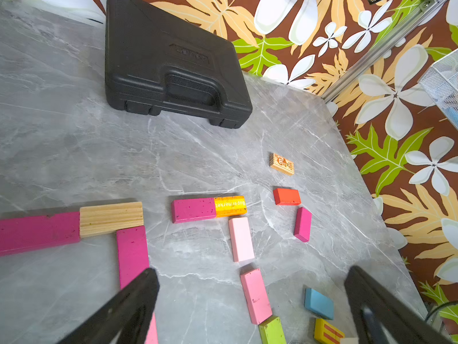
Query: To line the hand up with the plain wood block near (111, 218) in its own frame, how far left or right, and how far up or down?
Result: In the end effector's frame, pointing the fingers straight at the plain wood block near (111, 218) calls for a shift of 159 mm left and 57 mm down.
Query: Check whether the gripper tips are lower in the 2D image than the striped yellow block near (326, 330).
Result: No.
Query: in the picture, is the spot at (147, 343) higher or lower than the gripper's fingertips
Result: The spot at (147, 343) is lower in the picture.
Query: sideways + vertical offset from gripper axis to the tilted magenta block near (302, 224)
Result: The sideways and vertical offset from the gripper's axis to the tilted magenta block near (302, 224) is 105 mm right and 178 mm down.
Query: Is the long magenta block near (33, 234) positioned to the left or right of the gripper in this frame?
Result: Hmm, left.
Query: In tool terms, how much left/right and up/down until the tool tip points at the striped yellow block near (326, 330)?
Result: The offset is 123 mm right and 273 mm down.
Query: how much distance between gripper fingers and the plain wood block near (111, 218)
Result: 202 mm away.
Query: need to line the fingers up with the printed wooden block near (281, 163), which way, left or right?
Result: Right, no doubt.
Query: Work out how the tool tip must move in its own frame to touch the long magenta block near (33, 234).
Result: The TCP reaches the long magenta block near (33, 234) after a tool-frame translation of 205 mm left, 44 mm down and 74 mm forward.
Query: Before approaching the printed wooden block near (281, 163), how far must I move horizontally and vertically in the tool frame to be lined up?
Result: The alignment correction needed for the printed wooden block near (281, 163) in the gripper frame is 68 mm right and 93 mm down.
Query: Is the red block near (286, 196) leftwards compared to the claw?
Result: No
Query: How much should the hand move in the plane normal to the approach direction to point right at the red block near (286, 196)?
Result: The sideways and vertical offset from the gripper's axis to the red block near (286, 196) is 74 mm right and 136 mm down.
